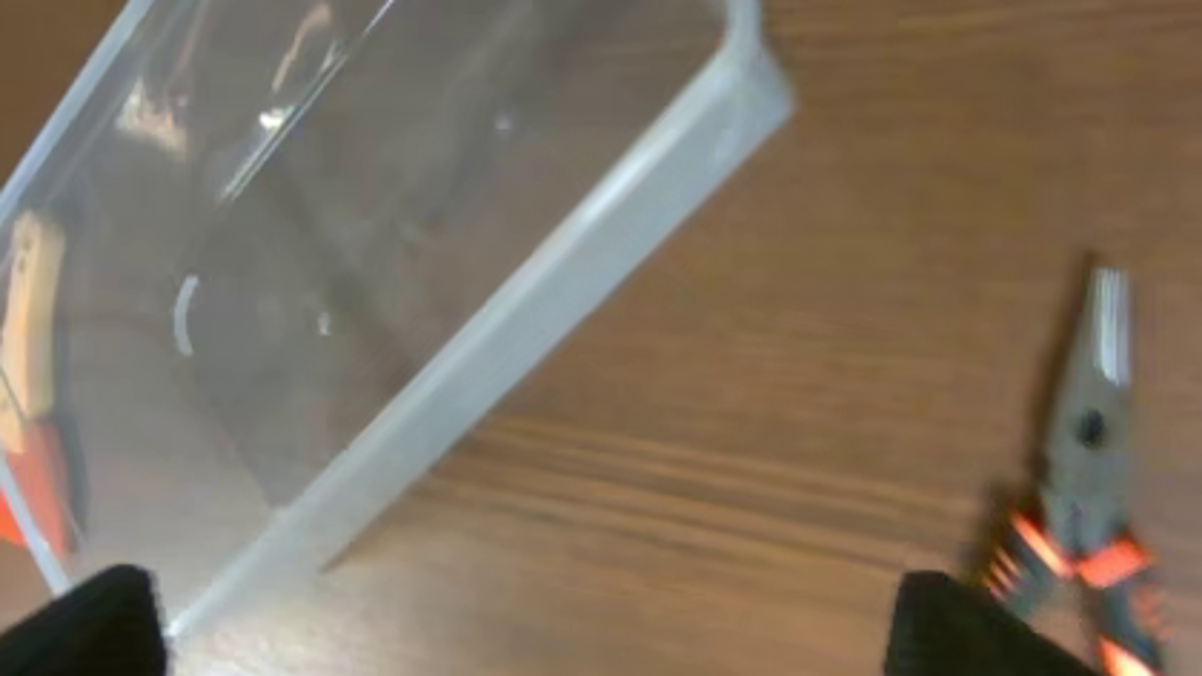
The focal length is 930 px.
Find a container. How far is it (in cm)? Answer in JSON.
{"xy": [427, 87], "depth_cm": 39.1}
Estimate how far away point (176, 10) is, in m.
0.340
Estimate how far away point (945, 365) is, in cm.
29.1
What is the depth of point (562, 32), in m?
0.362
